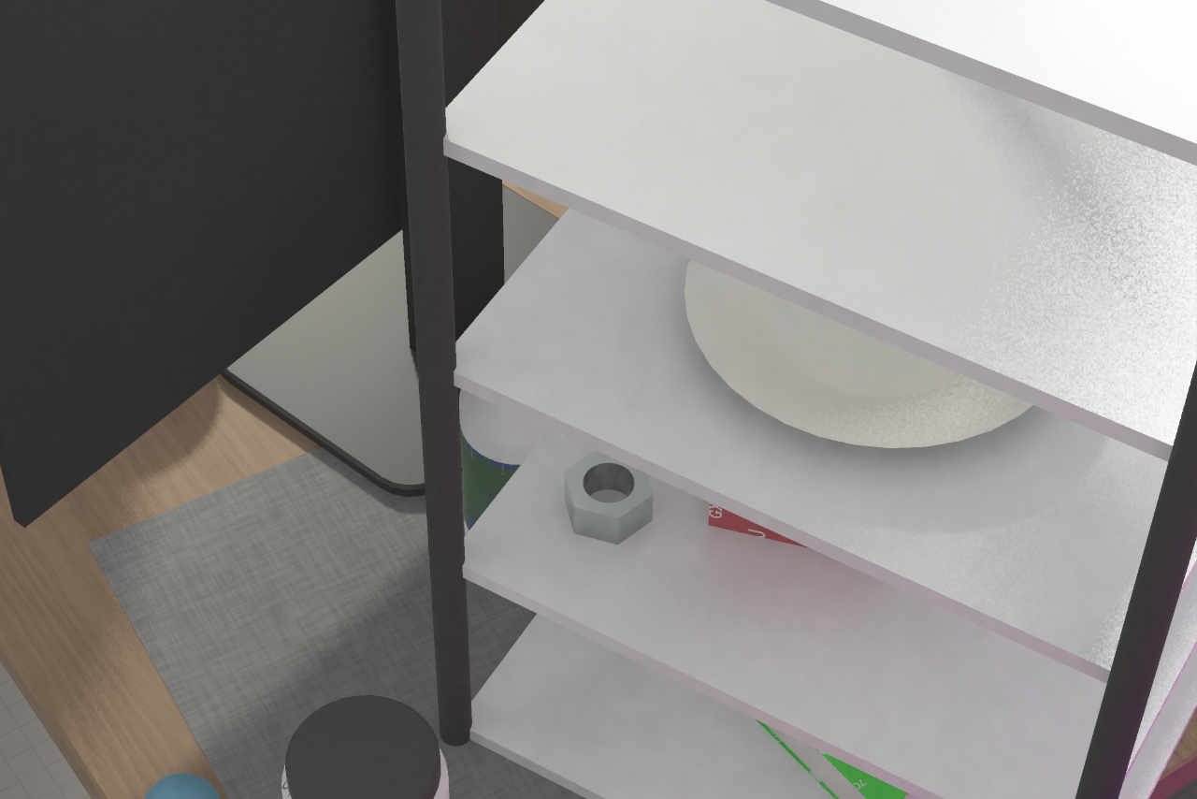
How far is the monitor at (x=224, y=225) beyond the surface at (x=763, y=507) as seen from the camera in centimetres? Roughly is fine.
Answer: 22 centimetres
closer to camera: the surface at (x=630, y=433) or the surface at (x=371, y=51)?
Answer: the surface at (x=630, y=433)
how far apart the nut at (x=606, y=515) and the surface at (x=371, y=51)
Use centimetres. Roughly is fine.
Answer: 28 centimetres
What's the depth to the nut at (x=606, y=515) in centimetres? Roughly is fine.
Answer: 123 centimetres
